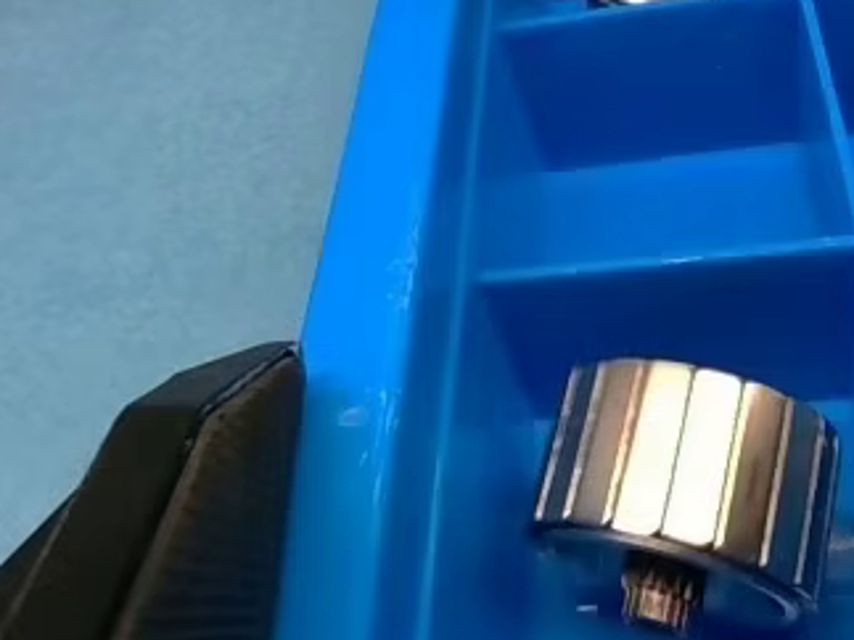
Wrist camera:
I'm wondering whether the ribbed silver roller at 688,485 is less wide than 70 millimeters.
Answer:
Yes.
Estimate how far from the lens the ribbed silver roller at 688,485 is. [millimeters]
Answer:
113 millimeters.
